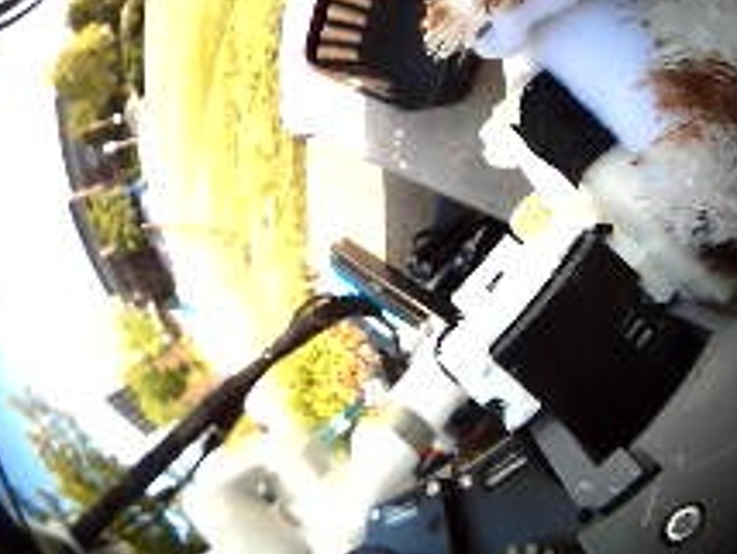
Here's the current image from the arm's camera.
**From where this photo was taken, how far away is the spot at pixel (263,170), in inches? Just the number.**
77.5

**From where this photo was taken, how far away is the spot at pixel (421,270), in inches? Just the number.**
17.5

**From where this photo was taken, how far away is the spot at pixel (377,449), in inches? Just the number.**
13.0

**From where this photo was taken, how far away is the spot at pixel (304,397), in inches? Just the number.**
77.1

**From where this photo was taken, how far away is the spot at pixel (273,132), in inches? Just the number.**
64.2

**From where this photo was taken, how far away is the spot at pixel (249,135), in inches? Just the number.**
74.8

